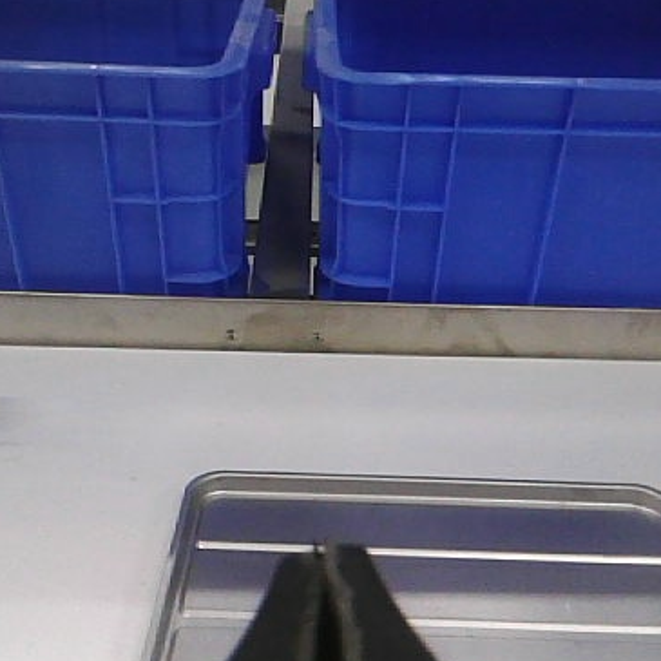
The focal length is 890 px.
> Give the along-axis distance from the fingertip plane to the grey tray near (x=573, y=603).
0.225 m or so.
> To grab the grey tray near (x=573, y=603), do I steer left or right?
Pretty sure it's right.
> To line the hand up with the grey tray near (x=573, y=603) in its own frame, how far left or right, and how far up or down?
You'd move 0.108 m right and 0.154 m down.
